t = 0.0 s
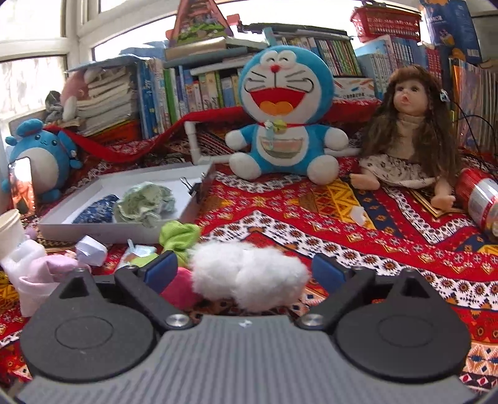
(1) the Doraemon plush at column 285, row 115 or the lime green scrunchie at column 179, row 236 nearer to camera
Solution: the lime green scrunchie
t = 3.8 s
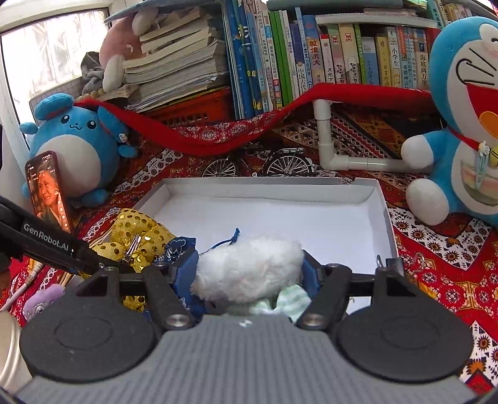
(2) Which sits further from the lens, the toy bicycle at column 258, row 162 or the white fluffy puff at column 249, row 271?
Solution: the toy bicycle
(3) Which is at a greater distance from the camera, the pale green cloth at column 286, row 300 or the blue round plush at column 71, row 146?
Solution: the blue round plush
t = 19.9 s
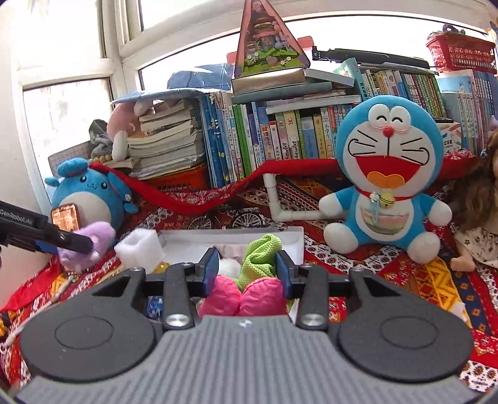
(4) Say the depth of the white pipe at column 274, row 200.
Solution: 19.1 inches
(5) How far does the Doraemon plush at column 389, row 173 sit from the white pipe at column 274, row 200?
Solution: 10.1 inches
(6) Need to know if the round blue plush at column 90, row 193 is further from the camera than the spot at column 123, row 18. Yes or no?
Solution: no
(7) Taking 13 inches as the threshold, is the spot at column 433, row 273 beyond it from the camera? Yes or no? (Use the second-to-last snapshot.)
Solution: no
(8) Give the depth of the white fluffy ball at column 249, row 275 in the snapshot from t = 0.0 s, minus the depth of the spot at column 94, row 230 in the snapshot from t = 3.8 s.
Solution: -8.1 inches
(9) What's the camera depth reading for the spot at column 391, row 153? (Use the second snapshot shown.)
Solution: 12.1 inches
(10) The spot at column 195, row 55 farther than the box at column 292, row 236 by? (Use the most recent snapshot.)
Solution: 9.6 inches
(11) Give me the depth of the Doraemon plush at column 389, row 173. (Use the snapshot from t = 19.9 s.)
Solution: 10.6 inches
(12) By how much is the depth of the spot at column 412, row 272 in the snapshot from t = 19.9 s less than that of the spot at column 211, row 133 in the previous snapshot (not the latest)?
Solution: 3.9 inches
